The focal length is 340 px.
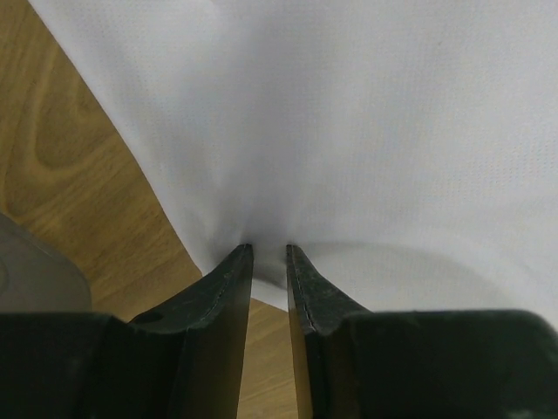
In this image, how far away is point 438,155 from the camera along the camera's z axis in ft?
0.38

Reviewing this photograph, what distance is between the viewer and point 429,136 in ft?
0.37

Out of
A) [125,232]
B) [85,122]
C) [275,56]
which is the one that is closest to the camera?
[275,56]

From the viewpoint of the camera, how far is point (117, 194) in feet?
0.46

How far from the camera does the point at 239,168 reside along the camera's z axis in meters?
0.13

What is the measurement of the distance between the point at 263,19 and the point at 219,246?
90 mm

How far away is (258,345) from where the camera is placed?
0.622ft

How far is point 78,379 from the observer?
1.63 inches

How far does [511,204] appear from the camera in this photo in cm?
12.5

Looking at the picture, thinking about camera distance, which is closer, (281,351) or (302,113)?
(302,113)

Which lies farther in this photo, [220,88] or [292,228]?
[292,228]

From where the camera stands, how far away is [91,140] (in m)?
0.13

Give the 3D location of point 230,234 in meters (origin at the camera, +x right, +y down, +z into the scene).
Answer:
(-0.022, 0.008, 0.145)

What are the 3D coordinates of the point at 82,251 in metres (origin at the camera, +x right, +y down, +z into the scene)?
(-0.095, 0.018, 0.161)

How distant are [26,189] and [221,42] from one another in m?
0.11

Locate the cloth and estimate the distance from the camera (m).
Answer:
[365,131], 0.114 m

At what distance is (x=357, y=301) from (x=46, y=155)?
0.13 meters

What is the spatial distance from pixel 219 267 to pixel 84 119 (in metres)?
0.07
